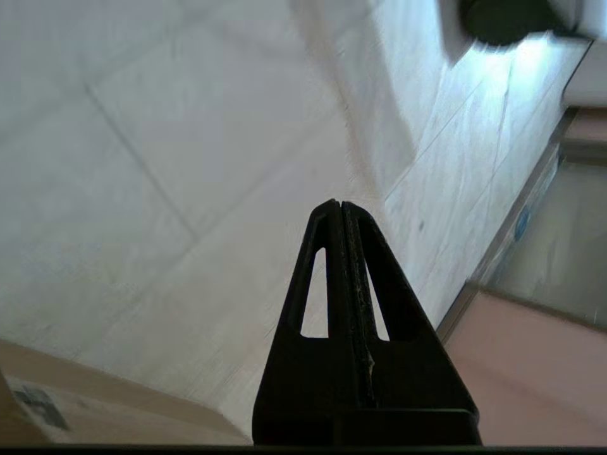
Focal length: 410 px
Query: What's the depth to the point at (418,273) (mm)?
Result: 908 mm.
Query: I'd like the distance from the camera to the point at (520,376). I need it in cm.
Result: 91.4 cm.
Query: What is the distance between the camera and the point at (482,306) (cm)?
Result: 104.4 cm.
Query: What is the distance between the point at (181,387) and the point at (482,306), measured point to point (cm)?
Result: 80.7 cm.
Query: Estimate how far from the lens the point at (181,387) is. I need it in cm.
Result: 52.8 cm.
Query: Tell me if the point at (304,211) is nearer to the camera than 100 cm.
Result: Yes.
